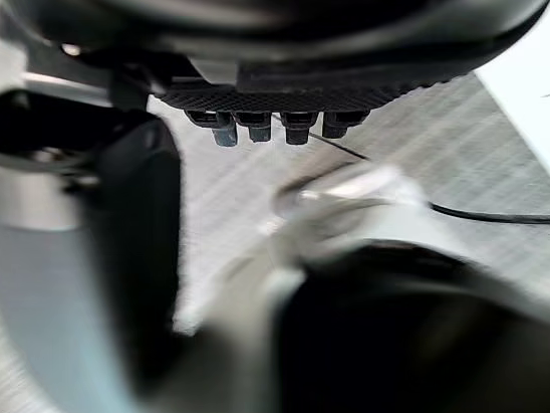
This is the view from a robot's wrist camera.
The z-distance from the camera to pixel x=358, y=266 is 0.11 meters.
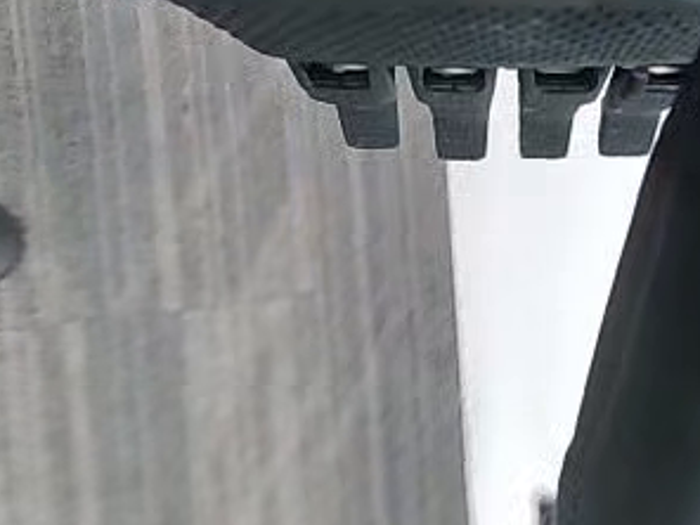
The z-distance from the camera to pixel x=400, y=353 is 0.74 meters.
